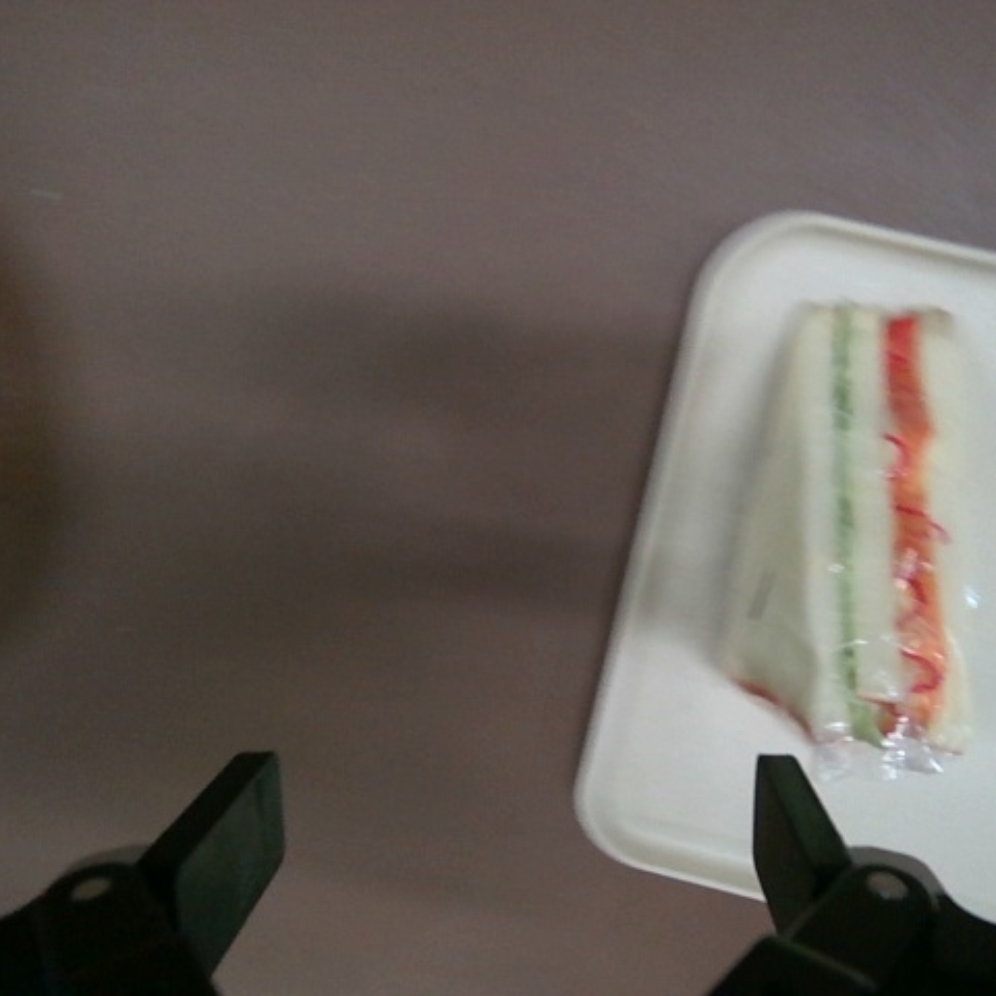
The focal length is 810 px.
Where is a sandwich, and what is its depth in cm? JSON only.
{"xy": [868, 550], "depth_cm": 22.7}
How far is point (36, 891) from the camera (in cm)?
40.8
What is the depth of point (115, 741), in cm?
37.4
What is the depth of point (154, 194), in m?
0.299
